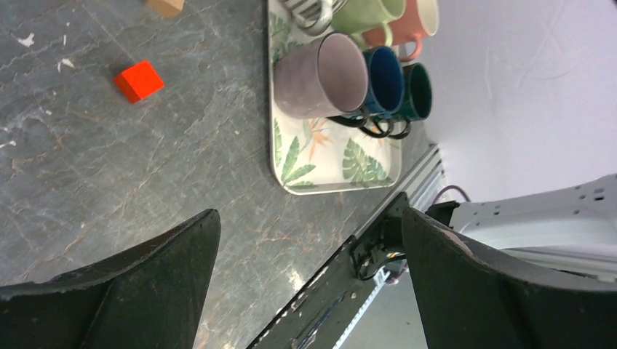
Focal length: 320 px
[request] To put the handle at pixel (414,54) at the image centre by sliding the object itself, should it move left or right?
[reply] left
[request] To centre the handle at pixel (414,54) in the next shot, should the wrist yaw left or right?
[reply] right
